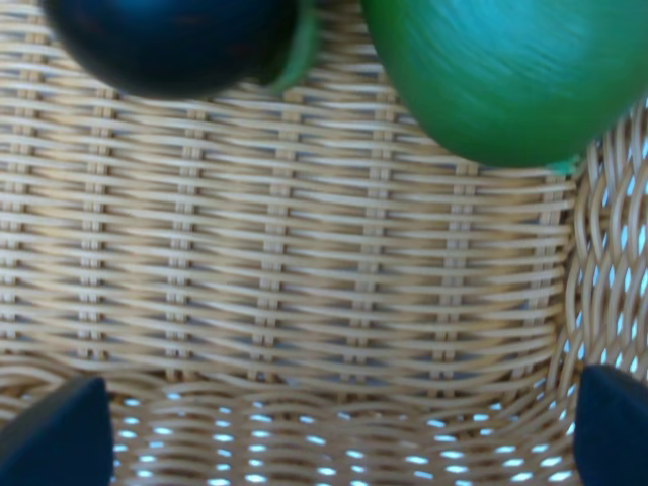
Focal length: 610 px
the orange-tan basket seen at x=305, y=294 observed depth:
0.19 meters
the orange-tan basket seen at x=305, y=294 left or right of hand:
left
